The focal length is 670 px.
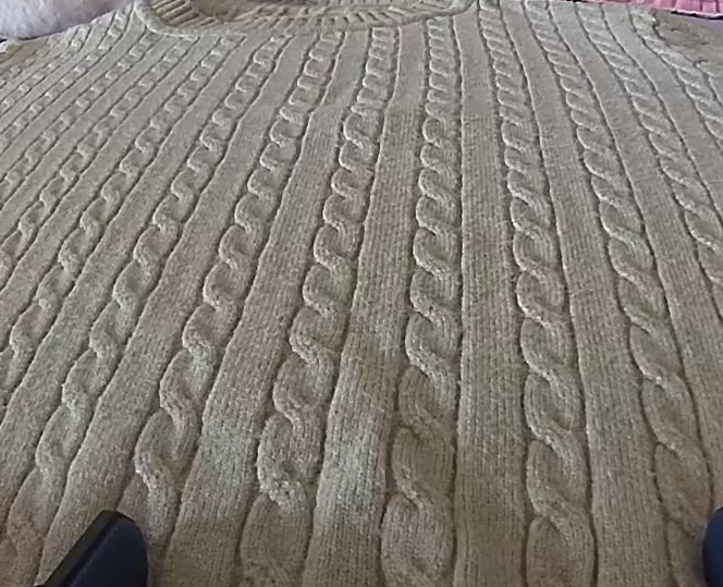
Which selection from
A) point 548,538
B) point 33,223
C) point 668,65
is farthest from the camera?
point 668,65

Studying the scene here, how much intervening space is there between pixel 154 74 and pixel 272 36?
64mm

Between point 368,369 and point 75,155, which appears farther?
point 75,155

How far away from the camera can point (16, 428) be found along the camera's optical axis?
0.428 feet

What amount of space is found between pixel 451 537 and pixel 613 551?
0.027 metres

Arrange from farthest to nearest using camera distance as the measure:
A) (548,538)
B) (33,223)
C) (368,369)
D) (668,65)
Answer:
(668,65) > (33,223) > (368,369) > (548,538)

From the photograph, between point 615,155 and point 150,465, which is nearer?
point 150,465

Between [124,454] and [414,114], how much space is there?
5.96 inches

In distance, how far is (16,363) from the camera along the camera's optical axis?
14.6 cm

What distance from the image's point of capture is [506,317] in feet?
0.468

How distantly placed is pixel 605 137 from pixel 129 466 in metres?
0.172

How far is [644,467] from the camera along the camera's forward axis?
109 millimetres

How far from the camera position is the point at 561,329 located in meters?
0.138

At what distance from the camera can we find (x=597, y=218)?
6.66 inches

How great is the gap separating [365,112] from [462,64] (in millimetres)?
59

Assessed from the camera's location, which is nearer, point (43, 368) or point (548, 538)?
point (548, 538)

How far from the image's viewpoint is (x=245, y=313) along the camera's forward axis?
0.499 ft

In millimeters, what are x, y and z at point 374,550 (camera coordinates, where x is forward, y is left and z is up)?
(104, -2, -42)

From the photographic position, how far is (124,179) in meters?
0.208

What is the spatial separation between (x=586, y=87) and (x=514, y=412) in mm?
163

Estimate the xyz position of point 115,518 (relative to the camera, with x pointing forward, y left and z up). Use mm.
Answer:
(101, 41, -37)

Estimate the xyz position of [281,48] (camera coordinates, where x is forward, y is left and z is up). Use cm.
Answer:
(29.5, 3.9, 11.4)

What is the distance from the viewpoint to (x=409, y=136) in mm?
212
